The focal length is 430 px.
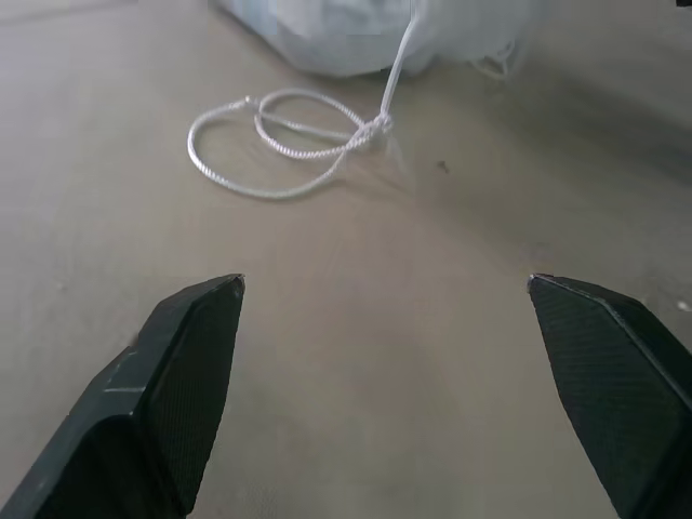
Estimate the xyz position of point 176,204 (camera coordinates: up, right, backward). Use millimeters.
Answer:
(21, -64, -161)

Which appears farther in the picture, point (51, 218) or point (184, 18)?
point (184, 18)

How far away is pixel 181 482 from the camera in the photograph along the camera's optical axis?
0.212ft

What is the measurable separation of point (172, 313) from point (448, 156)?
0.579 feet

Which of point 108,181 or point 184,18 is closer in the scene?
point 108,181

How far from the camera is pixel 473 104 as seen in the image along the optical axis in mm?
251

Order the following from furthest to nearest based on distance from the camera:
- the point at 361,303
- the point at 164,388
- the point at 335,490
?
the point at 361,303 → the point at 335,490 → the point at 164,388

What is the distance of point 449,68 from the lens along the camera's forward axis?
0.270 metres

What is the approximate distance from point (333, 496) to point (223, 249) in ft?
0.291

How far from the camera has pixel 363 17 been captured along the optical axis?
21.4 cm

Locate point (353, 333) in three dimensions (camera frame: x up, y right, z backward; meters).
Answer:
(-0.024, 0.002, -0.144)

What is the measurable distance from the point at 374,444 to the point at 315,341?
1.42 inches

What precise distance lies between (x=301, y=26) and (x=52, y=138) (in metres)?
0.128

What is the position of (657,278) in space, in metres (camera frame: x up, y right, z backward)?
(-0.008, 0.145, -0.196)

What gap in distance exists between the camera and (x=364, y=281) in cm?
16.0

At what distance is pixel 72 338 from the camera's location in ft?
0.403

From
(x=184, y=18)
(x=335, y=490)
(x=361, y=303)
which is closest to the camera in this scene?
(x=335, y=490)

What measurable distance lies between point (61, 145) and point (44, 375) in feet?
0.315

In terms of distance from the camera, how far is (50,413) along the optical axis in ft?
0.360

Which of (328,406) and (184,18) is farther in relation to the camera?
(184,18)

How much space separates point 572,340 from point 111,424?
0.081 m

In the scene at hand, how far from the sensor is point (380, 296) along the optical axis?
15.7cm

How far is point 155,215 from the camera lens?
6.14 inches
